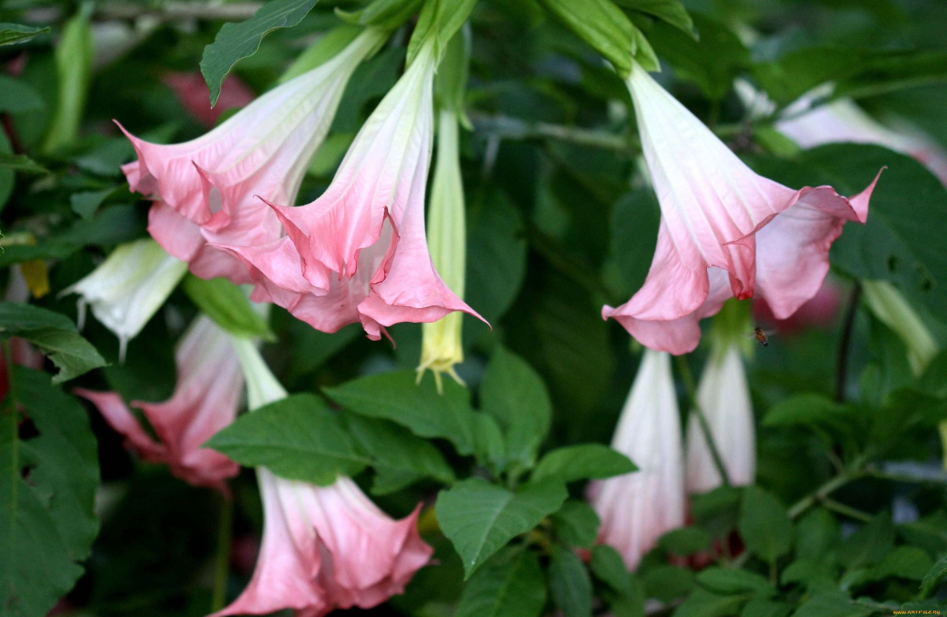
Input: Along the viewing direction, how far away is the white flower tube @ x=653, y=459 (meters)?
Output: It's 0.845 m away.
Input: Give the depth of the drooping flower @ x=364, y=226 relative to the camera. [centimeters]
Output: That's 59.9 cm.
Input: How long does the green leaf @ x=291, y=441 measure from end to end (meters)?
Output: Approximately 0.100 m.
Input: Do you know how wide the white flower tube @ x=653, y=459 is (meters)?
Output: 0.067 m, roughly.
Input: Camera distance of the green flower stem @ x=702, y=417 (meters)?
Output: It's about 0.875 m away.
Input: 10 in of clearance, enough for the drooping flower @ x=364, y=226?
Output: Yep.
